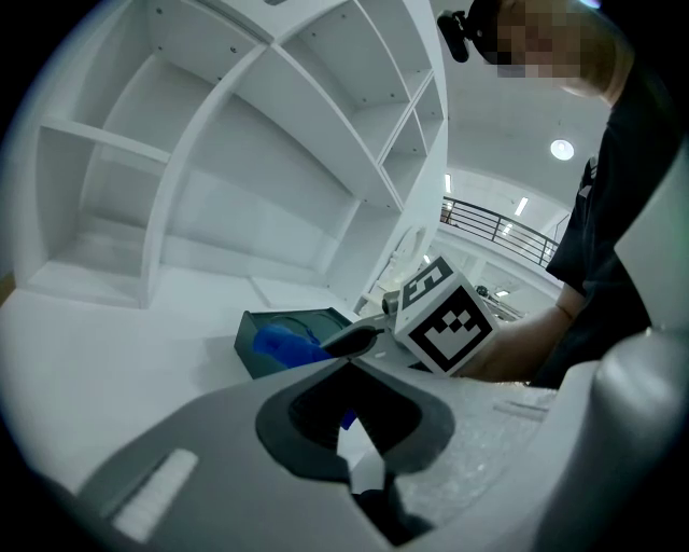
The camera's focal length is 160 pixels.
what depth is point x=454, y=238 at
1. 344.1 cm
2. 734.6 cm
1
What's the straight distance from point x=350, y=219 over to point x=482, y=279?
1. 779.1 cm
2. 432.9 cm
2
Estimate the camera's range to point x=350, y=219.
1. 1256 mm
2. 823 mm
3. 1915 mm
2
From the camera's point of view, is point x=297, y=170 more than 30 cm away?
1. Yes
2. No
1
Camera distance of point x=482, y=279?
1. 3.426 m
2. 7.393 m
1
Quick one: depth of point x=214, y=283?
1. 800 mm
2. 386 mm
2
